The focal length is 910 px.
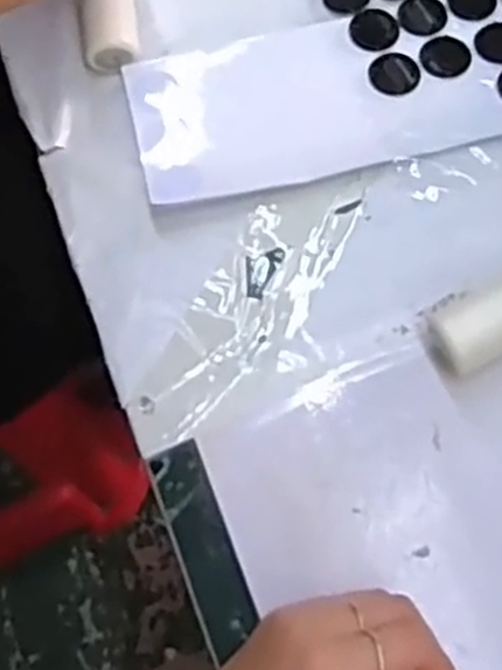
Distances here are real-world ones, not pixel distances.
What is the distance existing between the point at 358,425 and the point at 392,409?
0.71 inches

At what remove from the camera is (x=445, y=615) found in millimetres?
415

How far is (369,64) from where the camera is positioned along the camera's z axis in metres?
0.522

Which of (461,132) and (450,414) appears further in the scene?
(461,132)

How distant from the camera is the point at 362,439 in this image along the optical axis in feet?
1.455

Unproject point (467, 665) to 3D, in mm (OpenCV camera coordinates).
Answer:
(93, 140, 409)

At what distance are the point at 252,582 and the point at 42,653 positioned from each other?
78.4 centimetres

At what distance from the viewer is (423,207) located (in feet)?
1.595

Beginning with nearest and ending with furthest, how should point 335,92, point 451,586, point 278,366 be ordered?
point 451,586, point 278,366, point 335,92

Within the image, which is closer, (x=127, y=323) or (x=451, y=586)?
(x=451, y=586)

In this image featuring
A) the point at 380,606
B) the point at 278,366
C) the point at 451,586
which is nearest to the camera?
the point at 380,606

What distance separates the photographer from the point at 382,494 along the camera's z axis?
0.433 metres

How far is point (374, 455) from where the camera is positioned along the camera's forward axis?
440 mm

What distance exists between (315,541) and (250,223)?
0.549ft

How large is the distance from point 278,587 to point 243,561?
20 mm

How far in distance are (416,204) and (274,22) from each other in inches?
6.02

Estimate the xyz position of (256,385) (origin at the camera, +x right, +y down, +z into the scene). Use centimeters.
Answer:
(0.3, 2.4, 46.0)

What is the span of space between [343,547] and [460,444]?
0.239ft

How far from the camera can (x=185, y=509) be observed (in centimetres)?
44.1

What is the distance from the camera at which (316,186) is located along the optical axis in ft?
1.626

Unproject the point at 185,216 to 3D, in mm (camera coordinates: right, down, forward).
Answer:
(-36, -65, 495)

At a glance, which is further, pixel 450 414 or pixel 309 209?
pixel 309 209

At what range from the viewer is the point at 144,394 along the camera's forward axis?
1.517 feet
